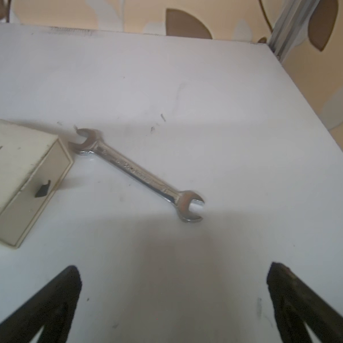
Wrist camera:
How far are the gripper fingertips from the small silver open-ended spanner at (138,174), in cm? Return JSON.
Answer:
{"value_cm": 10.3}
